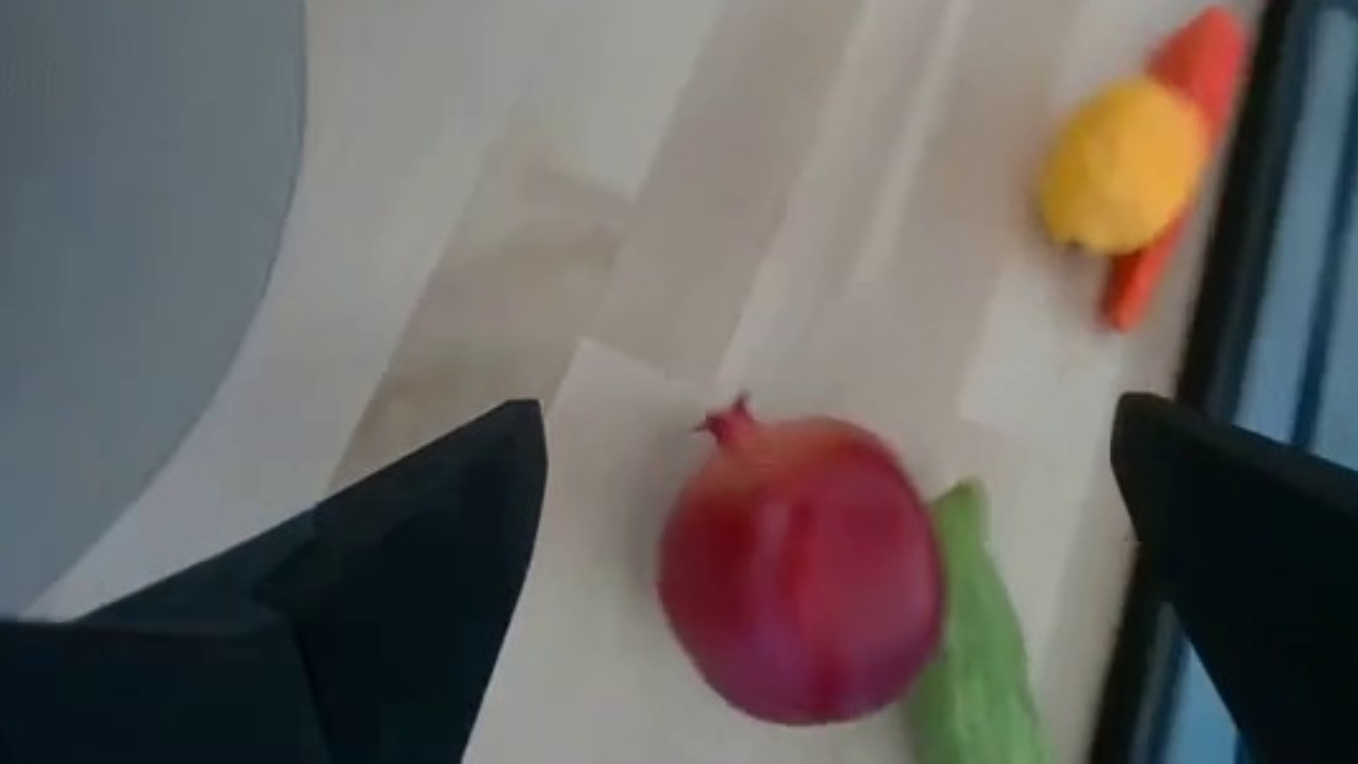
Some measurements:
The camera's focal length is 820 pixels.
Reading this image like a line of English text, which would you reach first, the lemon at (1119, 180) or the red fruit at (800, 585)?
the red fruit
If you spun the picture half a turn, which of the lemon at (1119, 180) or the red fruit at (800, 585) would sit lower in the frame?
the lemon
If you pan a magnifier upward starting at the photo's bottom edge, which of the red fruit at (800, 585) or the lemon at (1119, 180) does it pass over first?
the red fruit
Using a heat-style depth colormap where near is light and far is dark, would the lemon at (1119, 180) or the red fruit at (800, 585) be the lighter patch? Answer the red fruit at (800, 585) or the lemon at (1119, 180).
the red fruit
